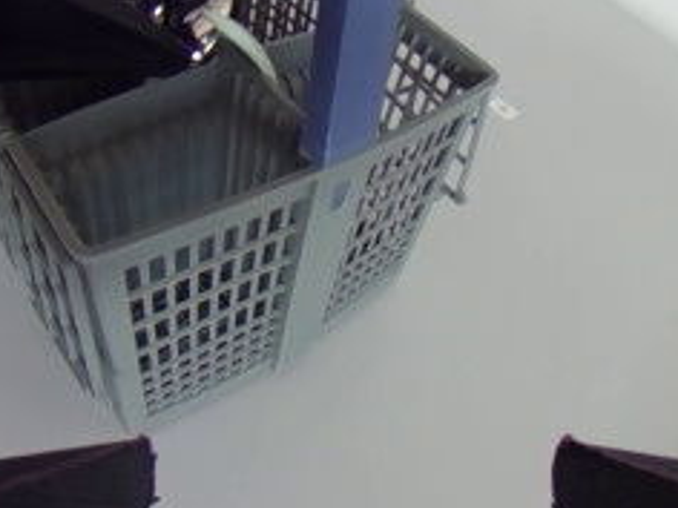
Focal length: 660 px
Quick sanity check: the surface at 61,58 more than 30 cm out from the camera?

No

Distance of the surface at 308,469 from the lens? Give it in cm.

23.8 cm

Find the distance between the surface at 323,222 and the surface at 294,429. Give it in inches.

3.9 in

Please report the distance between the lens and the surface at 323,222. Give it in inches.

7.3 in

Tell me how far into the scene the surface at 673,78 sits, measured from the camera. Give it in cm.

49.1 cm

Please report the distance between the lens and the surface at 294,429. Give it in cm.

24.7 cm

